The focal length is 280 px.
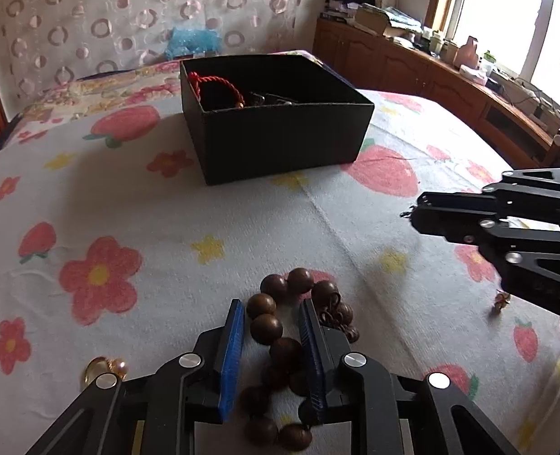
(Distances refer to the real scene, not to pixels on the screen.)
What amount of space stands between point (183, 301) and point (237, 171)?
0.096 m

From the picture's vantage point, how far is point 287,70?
257 mm

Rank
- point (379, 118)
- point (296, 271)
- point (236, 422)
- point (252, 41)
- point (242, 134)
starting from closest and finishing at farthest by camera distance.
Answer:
point (236, 422) → point (296, 271) → point (242, 134) → point (379, 118) → point (252, 41)

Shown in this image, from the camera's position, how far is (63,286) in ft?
0.400

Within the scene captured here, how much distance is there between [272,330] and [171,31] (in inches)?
83.03

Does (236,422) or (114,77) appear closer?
(236,422)

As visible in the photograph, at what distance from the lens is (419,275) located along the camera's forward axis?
16.0 cm

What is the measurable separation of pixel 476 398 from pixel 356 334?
0.298ft

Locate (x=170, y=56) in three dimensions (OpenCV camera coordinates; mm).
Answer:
(-742, -1189, 1548)

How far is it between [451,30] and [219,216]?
2225 mm

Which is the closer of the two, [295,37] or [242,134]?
[242,134]

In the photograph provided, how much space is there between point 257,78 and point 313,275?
0.207 metres

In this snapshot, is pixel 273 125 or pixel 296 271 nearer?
pixel 296 271

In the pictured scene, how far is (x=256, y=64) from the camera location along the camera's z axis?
0.795 feet

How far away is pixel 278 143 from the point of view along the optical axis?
0.596 feet

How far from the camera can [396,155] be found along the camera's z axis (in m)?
0.249

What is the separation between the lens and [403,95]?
39.2 cm

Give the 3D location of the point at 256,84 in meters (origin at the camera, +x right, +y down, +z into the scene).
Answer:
(-0.023, -0.145, 0.256)

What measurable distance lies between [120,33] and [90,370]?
2.071m

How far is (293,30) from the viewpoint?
5.843 feet

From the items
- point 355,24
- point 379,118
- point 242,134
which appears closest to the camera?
point 242,134

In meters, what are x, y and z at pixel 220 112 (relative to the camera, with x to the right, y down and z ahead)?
(-0.033, -0.066, 0.147)

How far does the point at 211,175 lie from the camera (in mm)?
180
